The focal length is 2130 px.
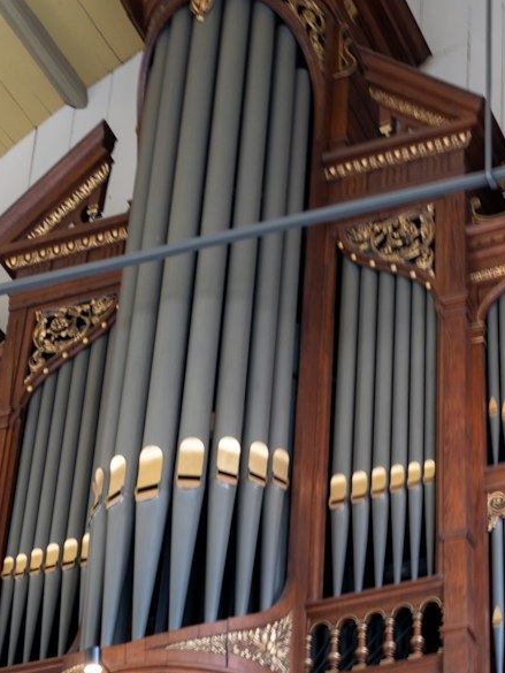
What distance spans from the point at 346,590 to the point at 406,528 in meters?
0.35

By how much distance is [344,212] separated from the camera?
7898 mm

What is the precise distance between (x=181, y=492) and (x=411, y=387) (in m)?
1.15

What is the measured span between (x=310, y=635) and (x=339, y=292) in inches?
71.2

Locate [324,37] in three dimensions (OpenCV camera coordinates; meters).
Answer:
(0.35, -1.45, 10.28)

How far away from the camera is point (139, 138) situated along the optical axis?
10071mm

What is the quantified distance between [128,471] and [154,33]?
275cm

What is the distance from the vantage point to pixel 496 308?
9102 mm

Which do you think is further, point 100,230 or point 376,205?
point 100,230

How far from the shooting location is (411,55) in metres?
11.2

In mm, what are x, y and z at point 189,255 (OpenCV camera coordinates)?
(-275, -351, 9252)

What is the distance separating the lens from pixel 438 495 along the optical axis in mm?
8434

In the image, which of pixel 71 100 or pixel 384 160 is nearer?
pixel 384 160

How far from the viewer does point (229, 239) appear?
7886 millimetres

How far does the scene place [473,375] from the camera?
8.85m

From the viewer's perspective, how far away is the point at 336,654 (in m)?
8.18

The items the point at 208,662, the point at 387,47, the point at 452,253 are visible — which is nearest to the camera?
the point at 208,662

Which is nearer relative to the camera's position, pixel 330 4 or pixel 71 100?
pixel 330 4

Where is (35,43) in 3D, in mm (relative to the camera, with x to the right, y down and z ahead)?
(-1228, -1658, 12012)

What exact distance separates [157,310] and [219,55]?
1.50 metres

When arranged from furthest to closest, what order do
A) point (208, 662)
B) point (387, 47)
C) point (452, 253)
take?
1. point (387, 47)
2. point (452, 253)
3. point (208, 662)

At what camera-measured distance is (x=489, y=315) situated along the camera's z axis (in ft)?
29.8

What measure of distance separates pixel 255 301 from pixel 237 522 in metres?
1.15
